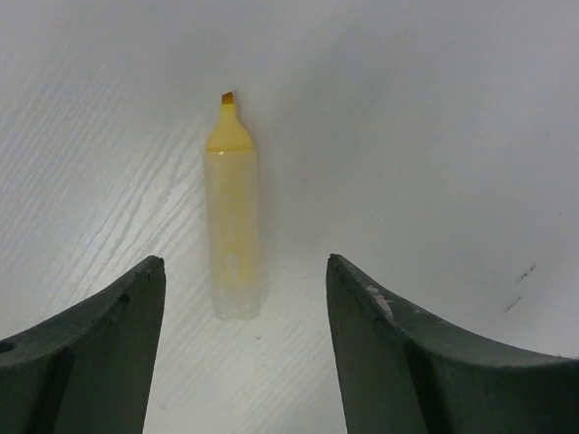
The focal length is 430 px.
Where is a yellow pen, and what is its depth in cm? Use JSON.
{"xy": [230, 158], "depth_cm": 18.7}
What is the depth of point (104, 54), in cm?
19.0
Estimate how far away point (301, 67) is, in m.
0.19
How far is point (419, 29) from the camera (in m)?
0.19
